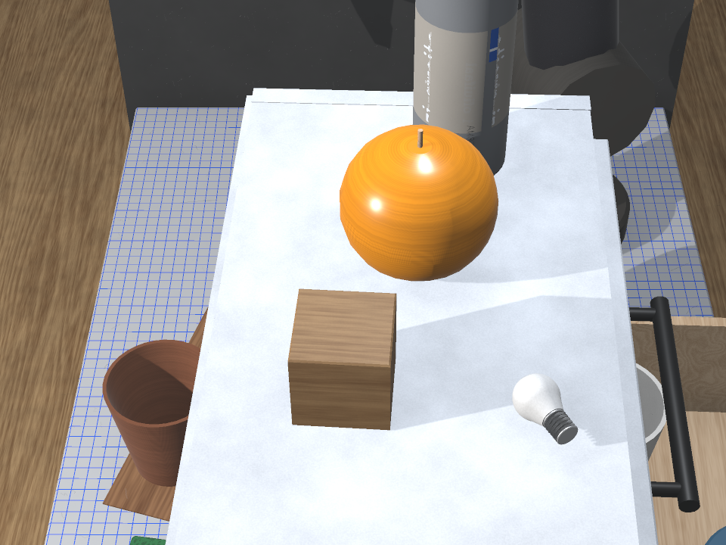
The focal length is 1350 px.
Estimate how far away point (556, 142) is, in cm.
78.5
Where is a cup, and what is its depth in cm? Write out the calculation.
Pixel: (156, 399)
Opposite edges: (134, 461), (156, 341)
Span in the image = sqrt((156 - 134)^2 + (461 - 341)^2) = 122 px
Physical span ≈ 9.8 cm
Depth = focal length * physical span / span in the image = 1350 * 9.8 / 122 = 108.4 cm
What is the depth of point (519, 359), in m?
0.666
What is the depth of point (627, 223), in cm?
130.6
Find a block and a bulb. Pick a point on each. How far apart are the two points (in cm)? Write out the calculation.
Block: pixel (342, 359), depth ≈ 60.6 cm
Bulb: pixel (544, 406), depth ≈ 62.2 cm
Difference across the image ≈ 9.5 cm
Depth difference = 62.2 - 60.6 = 1.6 cm
Total distance = sqrt(difference across the image^2 + depth difference^2) = sqrt(9.5^2 + 1.6^2) = 9.6 cm
